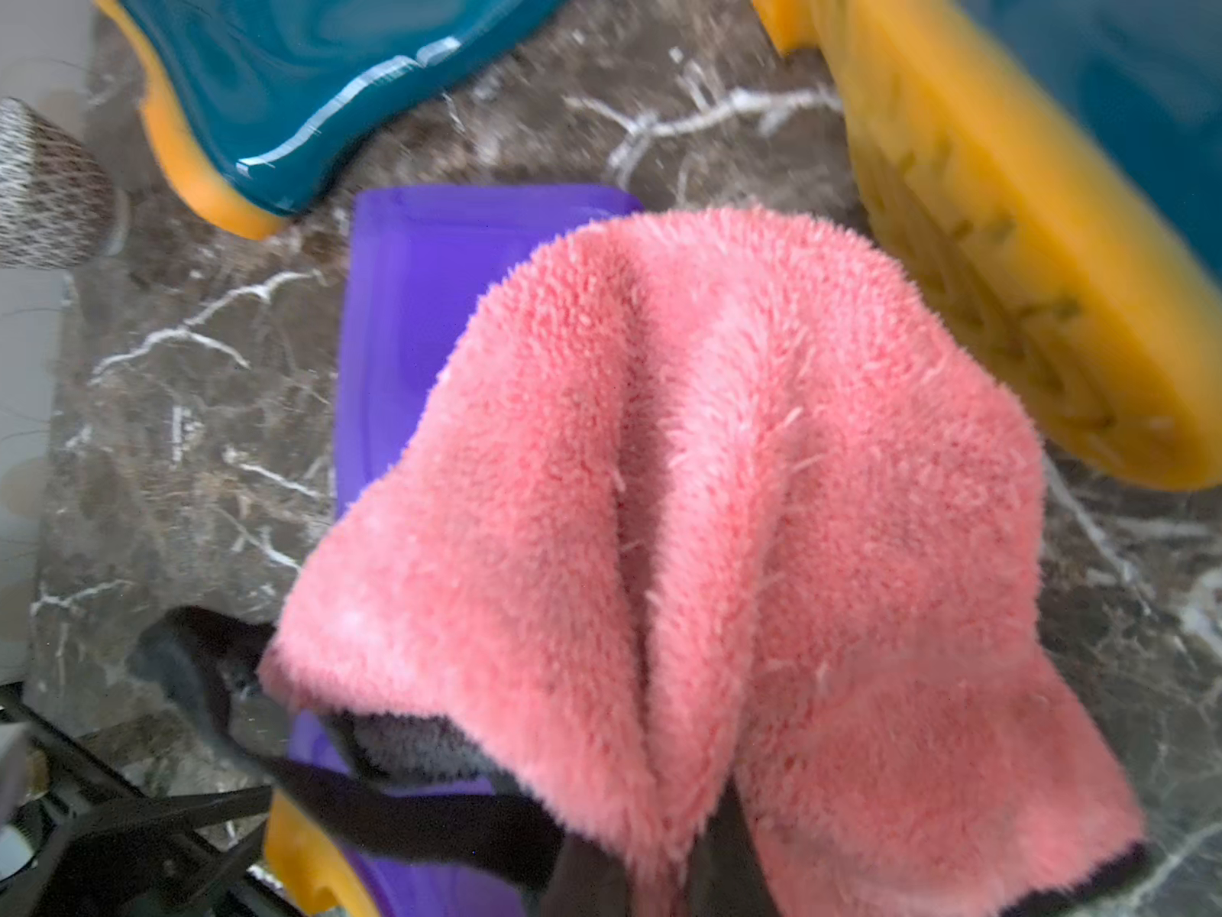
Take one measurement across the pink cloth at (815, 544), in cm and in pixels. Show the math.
Real size: about 8.7 cm
Edges: (626, 861), (944, 330)
Size in the image = sqrt((944 - 626)^2 + (861 - 330)^2) = 619 px
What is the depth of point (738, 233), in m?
0.089
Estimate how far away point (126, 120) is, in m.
0.432
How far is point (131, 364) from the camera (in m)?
0.405
